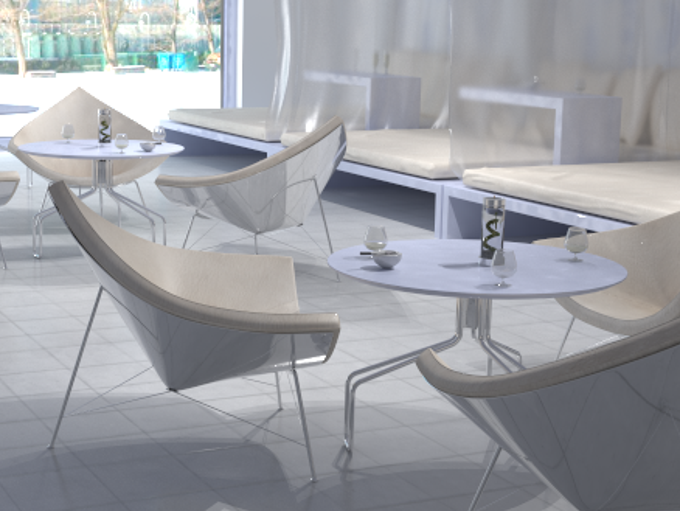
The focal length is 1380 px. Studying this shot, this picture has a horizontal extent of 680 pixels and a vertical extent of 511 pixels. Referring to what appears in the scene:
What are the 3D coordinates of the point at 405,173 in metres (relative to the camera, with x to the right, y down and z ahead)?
(0.38, -0.48, 7.98)

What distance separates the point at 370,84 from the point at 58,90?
472 cm

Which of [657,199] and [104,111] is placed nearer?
[657,199]

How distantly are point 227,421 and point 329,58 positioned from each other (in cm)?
568

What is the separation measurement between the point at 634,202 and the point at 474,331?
2485 mm

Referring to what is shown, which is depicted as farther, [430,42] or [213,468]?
[430,42]

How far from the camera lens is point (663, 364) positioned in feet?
8.51

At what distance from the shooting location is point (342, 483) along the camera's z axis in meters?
3.63

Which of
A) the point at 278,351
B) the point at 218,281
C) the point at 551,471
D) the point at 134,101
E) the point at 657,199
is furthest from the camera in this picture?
the point at 134,101

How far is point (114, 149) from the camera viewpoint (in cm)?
668

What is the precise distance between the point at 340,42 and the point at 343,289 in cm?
378

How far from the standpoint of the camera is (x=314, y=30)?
371 inches

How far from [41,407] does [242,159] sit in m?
7.18

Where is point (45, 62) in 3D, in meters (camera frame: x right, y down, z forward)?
(-2.86, -1.87, 13.21)

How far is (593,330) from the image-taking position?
5493mm

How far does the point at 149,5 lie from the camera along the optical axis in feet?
44.6

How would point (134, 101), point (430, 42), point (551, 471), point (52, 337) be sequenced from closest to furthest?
1. point (551, 471)
2. point (52, 337)
3. point (430, 42)
4. point (134, 101)

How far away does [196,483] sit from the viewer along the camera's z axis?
11.8 ft

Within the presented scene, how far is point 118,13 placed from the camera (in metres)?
13.5

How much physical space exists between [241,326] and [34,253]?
139 inches

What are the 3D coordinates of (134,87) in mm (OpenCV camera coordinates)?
(-2061, -1680, 13674)

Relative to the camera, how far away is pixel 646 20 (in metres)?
7.95

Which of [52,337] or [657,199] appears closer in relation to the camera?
[52,337]
